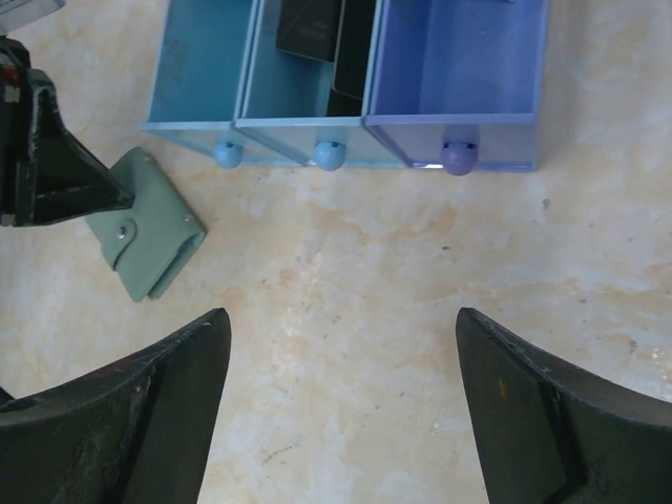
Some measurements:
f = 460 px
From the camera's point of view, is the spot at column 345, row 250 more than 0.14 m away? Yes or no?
Yes.

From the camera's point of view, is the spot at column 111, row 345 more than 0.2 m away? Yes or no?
Yes.

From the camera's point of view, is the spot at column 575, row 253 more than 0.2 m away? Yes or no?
Yes.

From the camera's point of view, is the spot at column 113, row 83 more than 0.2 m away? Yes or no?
Yes.

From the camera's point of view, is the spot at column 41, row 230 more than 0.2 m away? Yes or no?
Yes.

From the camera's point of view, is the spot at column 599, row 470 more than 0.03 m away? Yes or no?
Yes.

